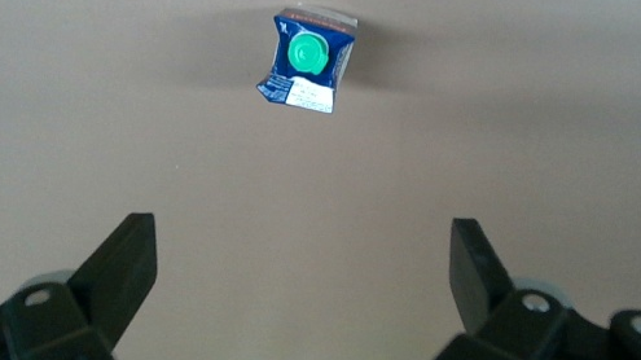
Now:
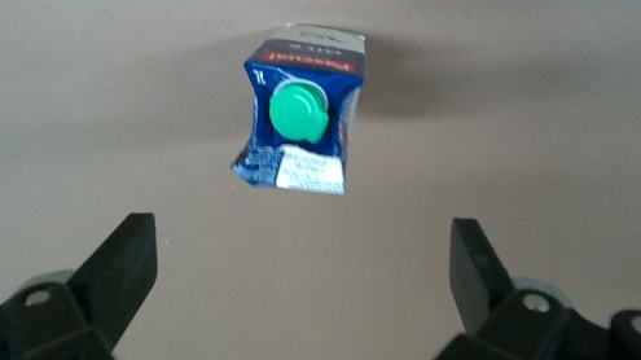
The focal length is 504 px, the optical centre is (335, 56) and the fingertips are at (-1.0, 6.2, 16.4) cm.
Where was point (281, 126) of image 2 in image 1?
[295, 62]
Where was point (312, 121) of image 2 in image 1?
[317, 60]
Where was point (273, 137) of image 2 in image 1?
[288, 71]
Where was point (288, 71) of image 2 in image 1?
[303, 26]
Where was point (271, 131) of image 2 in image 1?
[287, 66]
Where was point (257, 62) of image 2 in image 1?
[282, 17]
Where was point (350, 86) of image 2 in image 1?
[346, 41]
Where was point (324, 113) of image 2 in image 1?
[325, 56]
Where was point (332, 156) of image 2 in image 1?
[327, 86]
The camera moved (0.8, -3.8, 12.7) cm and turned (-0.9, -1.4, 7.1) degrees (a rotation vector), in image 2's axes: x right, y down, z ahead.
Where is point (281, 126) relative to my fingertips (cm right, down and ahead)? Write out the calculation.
In image 1: (295, 62)
Lens distortion: small
Without the rotation = (295, 62) rotated by (0.9, 1.4, -7.1) degrees = (308, 58)
Disparity in y = 58 - 126 = -68 px
Pixels from centre = 58 - 56 = 2 px
Depth = (focal length × move down - pixels from centre × move ahead) / disparity = (504 × (-3.8) - 2 × 12.7) / (-68) = (-1915.2 - 25.4) / (-68) = -1940.6 / (-68) = 28.5 cm
Right of the camera = (x - centre x) × depth / focal length = (281 - 335) × 28.5 / 504 = -3.1 cm
Down from the camera = (y - centre y) × depth / focal length = (126 - 56) × 28.5 / 504 = 4.0 cm
From the fingertips = (right, down, depth) - fingertips = (-3.1, 4.0, 28.5) - (-1.0, 6.2, 16.4) = (-2.1, -2.2, 12.1) cm
Between the fingers? no
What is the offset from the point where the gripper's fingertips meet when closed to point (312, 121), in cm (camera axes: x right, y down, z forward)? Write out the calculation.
In image 1: (317, 60)
Lens distortion: small
Without the rotation = (317, 60) rotated by (0.9, 1.4, -7.1) degrees = (329, 54)
Disparity in y = 54 - 121 = -67 px
Pixels from centre = 54 - 56 = -2 px
Depth = (focal length × move down - pixels from centre × move ahead) / disparity = (504 × (-3.8) - (-2) × 12.7) / (-67) = (-1915.2 - (-25.4)) / (-67) = -1889.8 / (-67) = 28.2 cm
Right of the camera = (x - centre x) × depth / focal length = (312 - 335) × 28.2 / 504 = -1.3 cm
Down from the camera = (y - centre y) × depth / focal length = (121 - 56) × 28.2 / 504 = 3.6 cm
From the fingertips = (right, down, depth) - fingertips = (-1.3, 3.6, 28.2) - (-1.0, 6.2, 16.4) = (-0.3, -2.6, 11.8) cm
Between the fingers? no
